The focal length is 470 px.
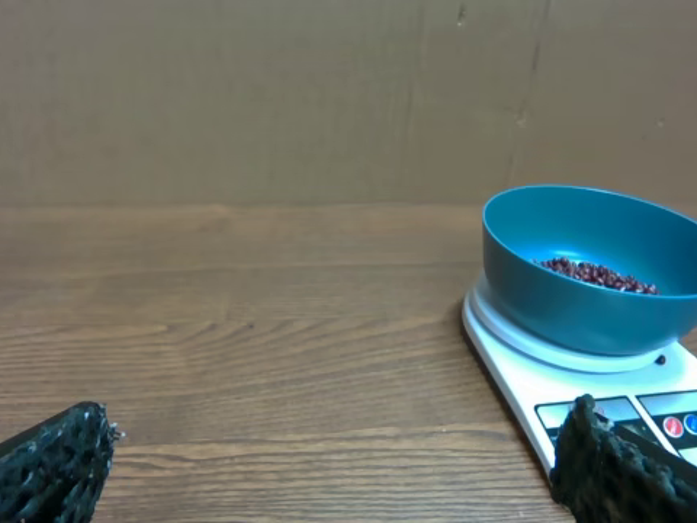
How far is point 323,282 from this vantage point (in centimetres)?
45.3

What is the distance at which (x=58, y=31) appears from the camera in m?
0.489

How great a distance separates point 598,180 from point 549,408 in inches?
18.22

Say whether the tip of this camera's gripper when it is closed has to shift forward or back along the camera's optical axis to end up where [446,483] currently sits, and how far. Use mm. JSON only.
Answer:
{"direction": "forward", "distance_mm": 178}

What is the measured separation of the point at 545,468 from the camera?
10.92 inches

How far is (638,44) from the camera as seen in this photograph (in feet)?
1.855

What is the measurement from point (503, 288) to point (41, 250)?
17.93 inches

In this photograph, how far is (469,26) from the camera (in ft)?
1.754

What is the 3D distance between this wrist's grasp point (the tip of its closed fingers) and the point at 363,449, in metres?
0.211

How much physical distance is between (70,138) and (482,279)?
1.602 ft

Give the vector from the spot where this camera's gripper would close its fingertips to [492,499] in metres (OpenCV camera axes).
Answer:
(0.084, 0.100, 0.170)

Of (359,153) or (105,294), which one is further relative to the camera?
(359,153)

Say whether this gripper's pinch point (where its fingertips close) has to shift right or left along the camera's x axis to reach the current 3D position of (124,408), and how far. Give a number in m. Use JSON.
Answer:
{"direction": "left", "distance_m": 0.146}

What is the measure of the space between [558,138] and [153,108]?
50.3 cm

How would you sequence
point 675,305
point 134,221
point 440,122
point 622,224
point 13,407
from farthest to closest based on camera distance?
point 440,122, point 134,221, point 622,224, point 13,407, point 675,305

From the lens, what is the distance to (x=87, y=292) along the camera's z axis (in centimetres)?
42.0

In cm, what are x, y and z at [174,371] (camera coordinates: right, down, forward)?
(-12.6, 8.0, 34.1)

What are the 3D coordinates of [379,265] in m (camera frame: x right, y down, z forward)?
(0.032, 0.004, 0.486)

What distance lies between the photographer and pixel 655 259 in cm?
38.0

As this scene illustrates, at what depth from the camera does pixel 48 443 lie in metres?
0.075

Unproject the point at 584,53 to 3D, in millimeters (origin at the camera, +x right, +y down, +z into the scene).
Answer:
(281, -249, 563)

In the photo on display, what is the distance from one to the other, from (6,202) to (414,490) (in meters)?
0.588

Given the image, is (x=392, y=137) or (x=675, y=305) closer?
(x=675, y=305)

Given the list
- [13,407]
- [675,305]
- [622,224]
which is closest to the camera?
[675,305]

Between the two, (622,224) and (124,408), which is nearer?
(124,408)

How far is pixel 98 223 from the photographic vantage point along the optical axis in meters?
0.542

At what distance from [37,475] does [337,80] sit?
21.05 inches
